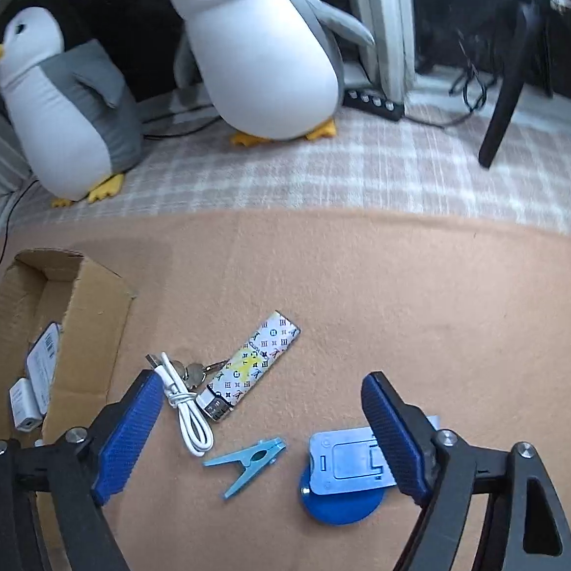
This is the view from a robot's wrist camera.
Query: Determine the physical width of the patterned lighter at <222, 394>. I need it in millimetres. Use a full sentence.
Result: Measured across, the patterned lighter at <222, 394> comes to 23 millimetres.
